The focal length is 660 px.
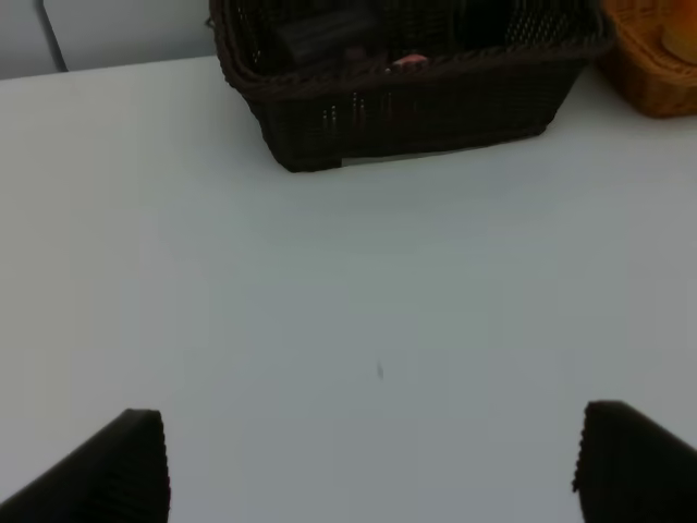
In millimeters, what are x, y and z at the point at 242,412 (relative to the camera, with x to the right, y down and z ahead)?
(-66, 96, 414)

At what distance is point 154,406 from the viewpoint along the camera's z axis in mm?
416

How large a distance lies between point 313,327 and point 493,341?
12.3cm

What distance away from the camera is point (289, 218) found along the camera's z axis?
1.713 ft

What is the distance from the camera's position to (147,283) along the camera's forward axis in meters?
0.481

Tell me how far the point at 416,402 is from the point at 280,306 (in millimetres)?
118

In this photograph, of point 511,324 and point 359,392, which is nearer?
point 359,392

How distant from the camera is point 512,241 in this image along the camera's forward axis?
0.506m

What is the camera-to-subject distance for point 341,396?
420mm

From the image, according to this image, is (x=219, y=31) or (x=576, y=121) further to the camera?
(x=576, y=121)

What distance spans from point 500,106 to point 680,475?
47.9 cm

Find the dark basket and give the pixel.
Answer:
(414, 104)

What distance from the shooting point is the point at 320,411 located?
41.4 centimetres

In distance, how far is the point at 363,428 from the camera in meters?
0.406

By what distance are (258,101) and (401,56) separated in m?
0.241

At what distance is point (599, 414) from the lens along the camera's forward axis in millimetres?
109

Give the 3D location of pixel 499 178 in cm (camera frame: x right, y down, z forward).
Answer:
(12.5, -6.6, 55.1)

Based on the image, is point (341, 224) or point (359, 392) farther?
point (341, 224)
